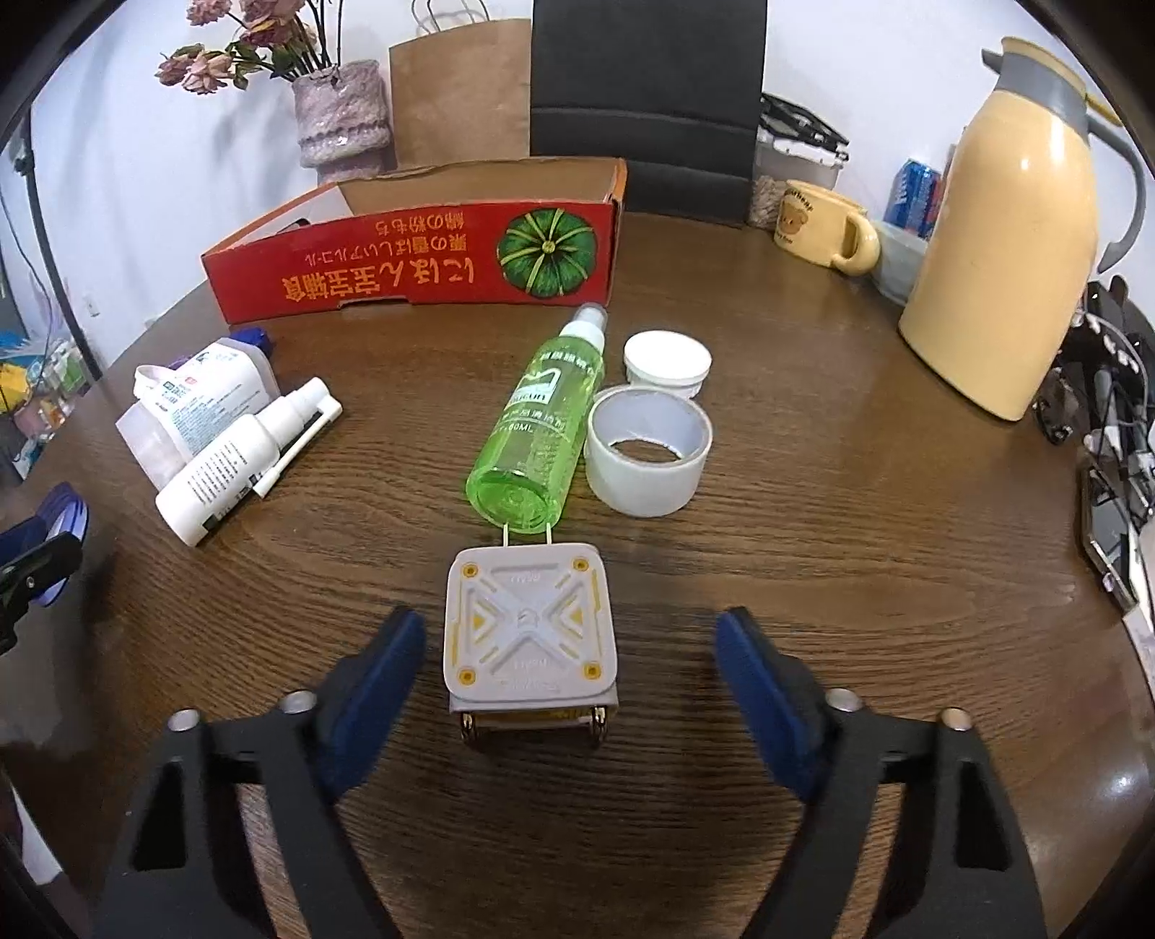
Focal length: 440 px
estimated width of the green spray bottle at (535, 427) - 0.03 meters.
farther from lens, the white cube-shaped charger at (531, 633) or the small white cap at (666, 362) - The small white cap.
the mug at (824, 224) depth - 0.33 meters.
